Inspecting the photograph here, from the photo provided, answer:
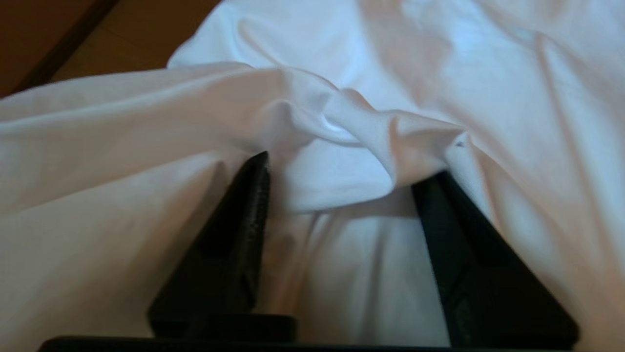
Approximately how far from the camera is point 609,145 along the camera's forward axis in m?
0.175

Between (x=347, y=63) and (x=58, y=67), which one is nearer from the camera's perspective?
(x=347, y=63)

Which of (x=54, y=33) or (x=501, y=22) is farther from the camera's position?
(x=54, y=33)

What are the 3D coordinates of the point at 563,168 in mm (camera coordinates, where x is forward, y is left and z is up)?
(162, -129, 6)

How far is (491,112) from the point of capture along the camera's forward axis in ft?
0.549

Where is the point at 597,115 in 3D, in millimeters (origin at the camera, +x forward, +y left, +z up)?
(180, -163, 37)

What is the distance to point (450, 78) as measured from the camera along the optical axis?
0.174 m

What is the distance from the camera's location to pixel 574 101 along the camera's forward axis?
0.179 metres

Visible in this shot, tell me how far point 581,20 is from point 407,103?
141mm

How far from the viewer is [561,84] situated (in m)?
0.181

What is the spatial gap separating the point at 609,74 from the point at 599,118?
0.118 feet

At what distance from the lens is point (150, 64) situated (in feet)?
2.816

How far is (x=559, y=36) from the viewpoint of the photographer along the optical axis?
195mm

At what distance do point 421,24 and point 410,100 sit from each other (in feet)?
0.185

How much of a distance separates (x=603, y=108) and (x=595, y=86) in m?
0.015

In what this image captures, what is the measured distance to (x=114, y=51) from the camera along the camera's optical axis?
0.851 metres

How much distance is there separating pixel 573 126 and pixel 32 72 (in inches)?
41.63

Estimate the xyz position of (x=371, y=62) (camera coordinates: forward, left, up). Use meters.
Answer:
(0.178, -0.033, 0.066)

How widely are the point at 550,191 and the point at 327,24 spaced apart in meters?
0.149

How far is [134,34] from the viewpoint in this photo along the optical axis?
86.9cm

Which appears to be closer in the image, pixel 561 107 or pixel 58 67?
pixel 561 107
